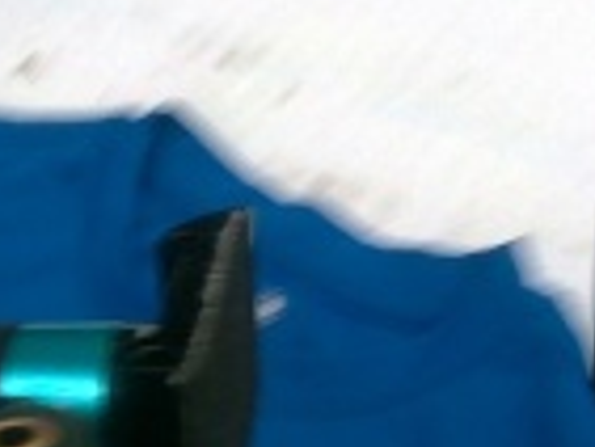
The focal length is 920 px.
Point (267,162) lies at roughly 28.3 cm from the camera.
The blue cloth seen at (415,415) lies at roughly 20.0 cm from the camera.
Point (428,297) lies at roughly 22.4 cm from the camera.
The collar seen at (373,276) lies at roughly 23.2 cm from the camera.
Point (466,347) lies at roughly 20.8 cm from the camera.
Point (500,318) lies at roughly 21.1 cm from the camera.
